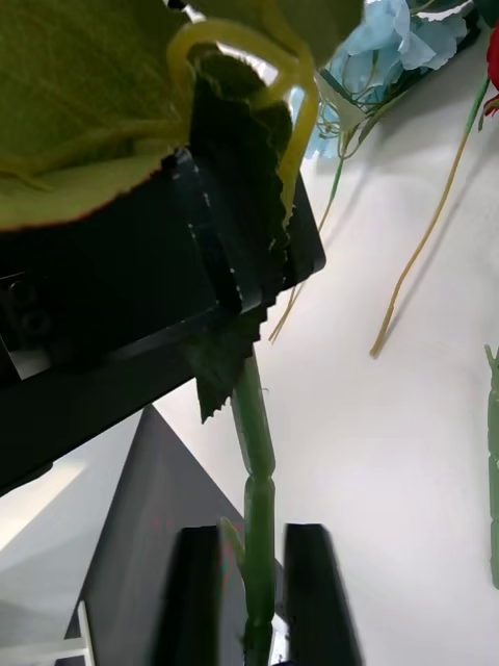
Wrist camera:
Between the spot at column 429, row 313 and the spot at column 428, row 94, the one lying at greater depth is the spot at column 428, row 94.
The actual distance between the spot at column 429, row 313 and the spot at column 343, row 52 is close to 198mm.
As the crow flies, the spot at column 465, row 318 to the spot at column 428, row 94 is 192mm.
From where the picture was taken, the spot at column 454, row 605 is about 212mm away.
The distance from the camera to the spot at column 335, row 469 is 300mm.
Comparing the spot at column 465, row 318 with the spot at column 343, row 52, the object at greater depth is the spot at column 343, row 52.
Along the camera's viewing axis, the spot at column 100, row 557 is 2541mm out.
